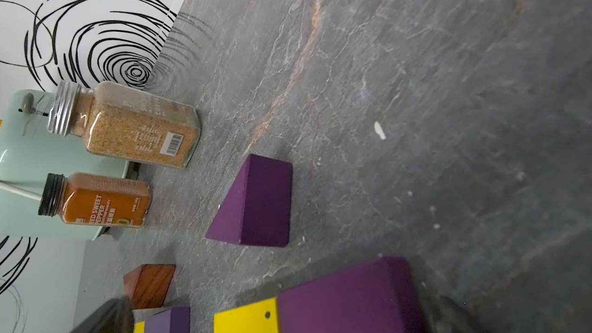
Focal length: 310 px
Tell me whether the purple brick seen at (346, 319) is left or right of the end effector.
It's right for the purple brick seen at (346, 319).
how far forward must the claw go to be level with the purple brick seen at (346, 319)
Looks like 0.3in.
